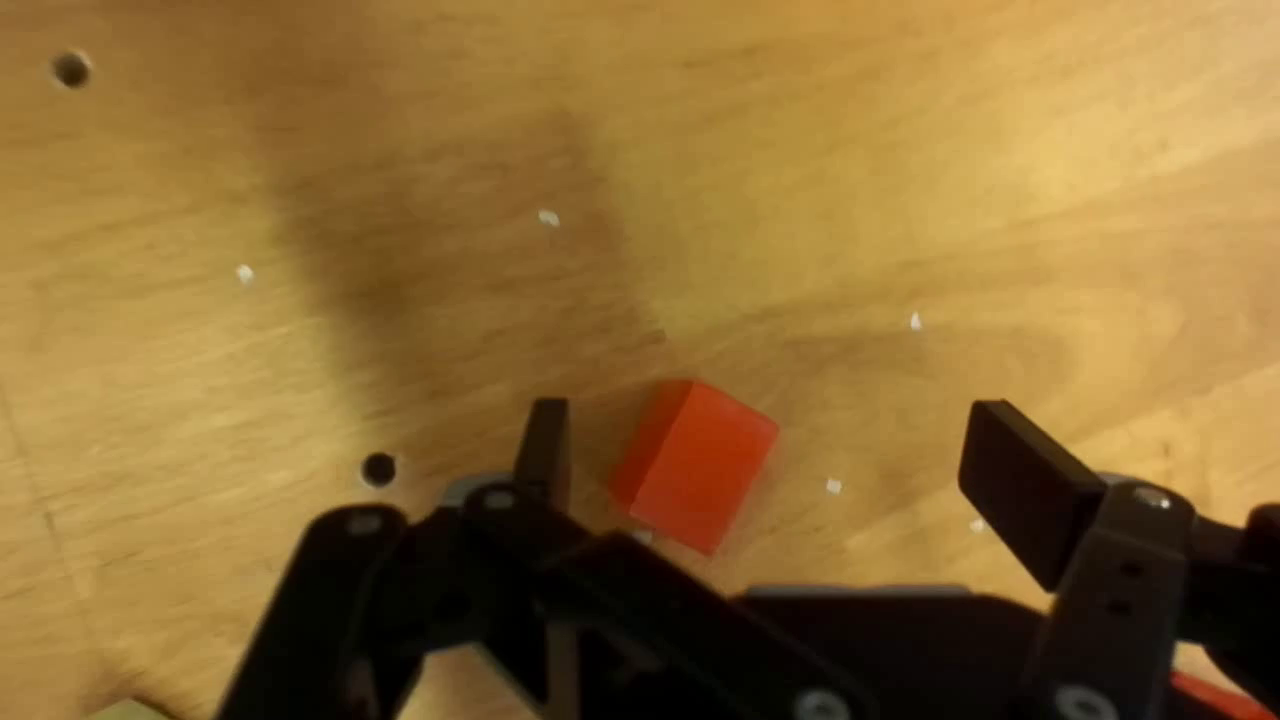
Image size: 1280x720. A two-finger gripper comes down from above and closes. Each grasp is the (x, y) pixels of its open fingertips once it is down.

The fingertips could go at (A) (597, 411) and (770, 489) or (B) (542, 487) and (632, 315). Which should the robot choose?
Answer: A

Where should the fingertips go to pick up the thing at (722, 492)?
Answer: [[606, 414], [754, 498]]

